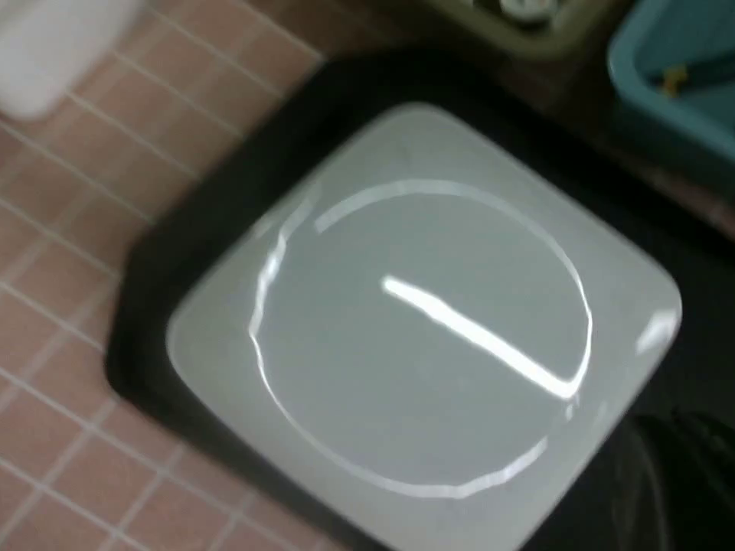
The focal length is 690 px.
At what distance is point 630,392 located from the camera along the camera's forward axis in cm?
42.0

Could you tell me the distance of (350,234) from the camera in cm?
43.3

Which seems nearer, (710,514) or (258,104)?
(710,514)

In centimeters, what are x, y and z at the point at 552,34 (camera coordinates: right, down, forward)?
(10.5, -13.7, 39.2)

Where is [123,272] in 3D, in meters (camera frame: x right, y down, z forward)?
(-0.134, -0.001, 0.394)

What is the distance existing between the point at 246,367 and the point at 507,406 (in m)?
0.16

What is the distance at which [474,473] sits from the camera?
0.40 m

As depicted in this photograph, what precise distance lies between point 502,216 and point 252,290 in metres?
0.16

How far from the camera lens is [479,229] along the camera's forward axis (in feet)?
1.45

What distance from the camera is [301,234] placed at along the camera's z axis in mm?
431

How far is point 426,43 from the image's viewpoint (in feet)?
1.53

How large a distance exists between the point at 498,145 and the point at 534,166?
28mm

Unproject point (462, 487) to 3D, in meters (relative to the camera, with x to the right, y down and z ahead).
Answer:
(0.055, 0.122, 0.397)

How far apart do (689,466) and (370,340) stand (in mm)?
334

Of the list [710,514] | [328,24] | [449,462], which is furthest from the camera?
[328,24]

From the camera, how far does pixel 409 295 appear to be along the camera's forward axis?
1.396ft

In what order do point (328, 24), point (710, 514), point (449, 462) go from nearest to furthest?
point (710, 514) → point (449, 462) → point (328, 24)

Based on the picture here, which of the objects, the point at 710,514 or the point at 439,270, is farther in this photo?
the point at 439,270

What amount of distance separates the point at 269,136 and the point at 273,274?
8.1cm

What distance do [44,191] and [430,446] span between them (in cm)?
27.3

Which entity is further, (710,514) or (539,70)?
(539,70)

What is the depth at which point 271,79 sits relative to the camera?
46.3 cm

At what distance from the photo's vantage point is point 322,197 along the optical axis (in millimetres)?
437
